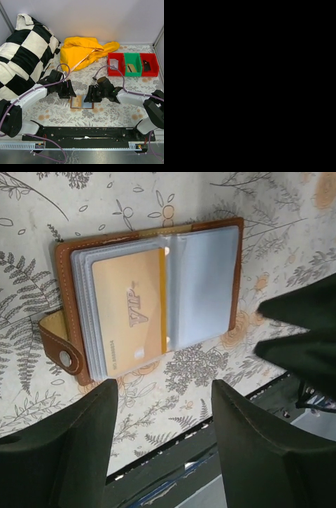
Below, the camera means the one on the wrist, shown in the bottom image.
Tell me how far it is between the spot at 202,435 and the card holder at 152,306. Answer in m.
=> 0.207
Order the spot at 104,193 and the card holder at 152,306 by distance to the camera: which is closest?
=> spot at 104,193
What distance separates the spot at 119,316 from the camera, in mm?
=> 205
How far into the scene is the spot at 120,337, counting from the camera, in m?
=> 0.212
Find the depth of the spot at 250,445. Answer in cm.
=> 7.9
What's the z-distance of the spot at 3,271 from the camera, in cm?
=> 16.6
